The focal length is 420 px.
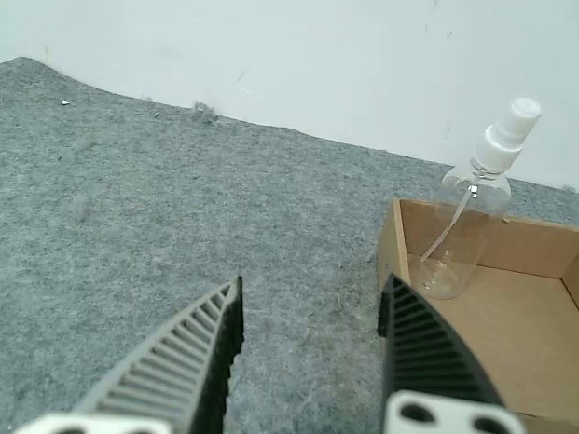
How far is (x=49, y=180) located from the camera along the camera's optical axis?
0.450 meters

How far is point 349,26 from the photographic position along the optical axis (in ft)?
1.640

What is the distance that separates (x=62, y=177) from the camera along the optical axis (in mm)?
456

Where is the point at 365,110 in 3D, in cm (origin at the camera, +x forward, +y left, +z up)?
(56.2, -10.2, 14.2)

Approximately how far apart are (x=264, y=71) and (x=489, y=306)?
39.1 cm

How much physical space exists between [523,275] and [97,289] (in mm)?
405

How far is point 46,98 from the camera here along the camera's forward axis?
562mm

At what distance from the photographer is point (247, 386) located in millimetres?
311

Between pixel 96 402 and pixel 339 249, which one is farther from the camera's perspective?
pixel 339 249

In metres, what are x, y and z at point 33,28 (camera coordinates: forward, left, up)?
(0.595, 0.361, 0.266)

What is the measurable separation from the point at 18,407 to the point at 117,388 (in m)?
0.268

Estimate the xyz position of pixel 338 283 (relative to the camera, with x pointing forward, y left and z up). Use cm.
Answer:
(39.2, -4.6, -6.2)

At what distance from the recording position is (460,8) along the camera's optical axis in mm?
463

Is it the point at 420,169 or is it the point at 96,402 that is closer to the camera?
the point at 96,402

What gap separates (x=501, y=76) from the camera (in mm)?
498

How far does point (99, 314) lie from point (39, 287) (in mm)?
60

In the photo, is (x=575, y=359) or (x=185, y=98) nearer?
(x=575, y=359)

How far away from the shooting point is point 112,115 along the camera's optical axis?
1.809 ft

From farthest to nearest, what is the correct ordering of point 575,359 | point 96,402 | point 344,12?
point 344,12 → point 575,359 → point 96,402

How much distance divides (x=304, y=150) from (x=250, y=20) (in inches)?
6.75

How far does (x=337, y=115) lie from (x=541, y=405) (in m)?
0.402

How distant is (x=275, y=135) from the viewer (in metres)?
0.559

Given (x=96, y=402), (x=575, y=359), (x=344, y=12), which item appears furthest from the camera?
(x=344, y=12)
